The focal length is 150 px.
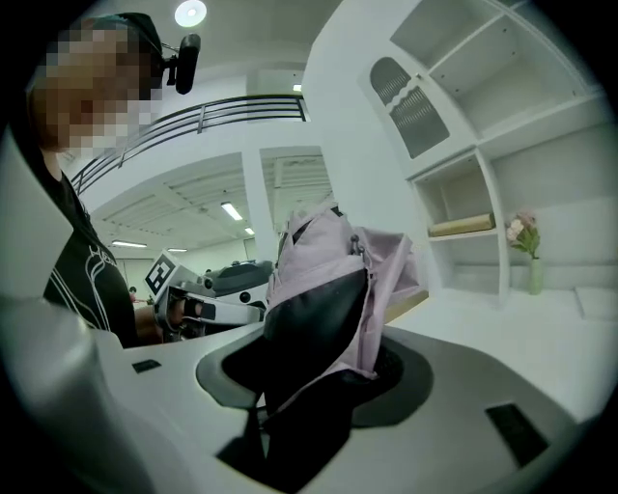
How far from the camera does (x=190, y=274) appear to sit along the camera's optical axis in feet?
0.637

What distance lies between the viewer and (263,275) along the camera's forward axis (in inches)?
29.48

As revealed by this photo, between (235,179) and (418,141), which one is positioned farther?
(235,179)

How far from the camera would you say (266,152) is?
1.585m

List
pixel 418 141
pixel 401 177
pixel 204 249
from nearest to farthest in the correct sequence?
pixel 418 141
pixel 401 177
pixel 204 249

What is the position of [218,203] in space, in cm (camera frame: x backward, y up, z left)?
(-281.9, 99.1, 201.7)

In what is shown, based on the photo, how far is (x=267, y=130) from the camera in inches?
59.72

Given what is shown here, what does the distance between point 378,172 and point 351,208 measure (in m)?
0.510

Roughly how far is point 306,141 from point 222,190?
186.7 cm

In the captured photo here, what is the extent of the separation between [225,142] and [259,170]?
60.3cm

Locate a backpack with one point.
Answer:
(328, 281)

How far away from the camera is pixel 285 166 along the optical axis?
2314 mm

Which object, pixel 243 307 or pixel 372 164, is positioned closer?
pixel 243 307

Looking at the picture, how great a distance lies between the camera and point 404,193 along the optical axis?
31.96 inches

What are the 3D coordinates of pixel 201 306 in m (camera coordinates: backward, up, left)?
(-0.159, -0.078, 0.145)

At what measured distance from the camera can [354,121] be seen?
1.011 m

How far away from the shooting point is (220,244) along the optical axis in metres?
4.856

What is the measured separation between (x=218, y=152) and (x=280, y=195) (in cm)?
198.3
